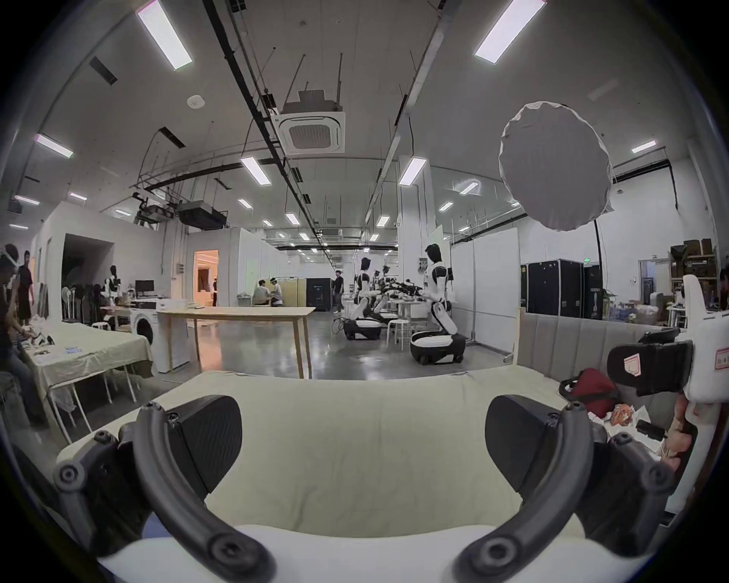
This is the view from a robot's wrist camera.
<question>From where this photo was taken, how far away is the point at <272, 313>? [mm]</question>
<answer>approx. 1862mm</answer>
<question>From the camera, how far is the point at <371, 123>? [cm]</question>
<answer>approx. 427.4cm</answer>
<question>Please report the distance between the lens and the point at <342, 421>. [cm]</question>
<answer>approx. 72.2cm</answer>
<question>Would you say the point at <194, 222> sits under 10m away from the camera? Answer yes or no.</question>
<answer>yes</answer>
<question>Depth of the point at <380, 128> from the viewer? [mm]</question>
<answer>approx. 4474mm</answer>
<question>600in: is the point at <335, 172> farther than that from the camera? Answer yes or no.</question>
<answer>no</answer>
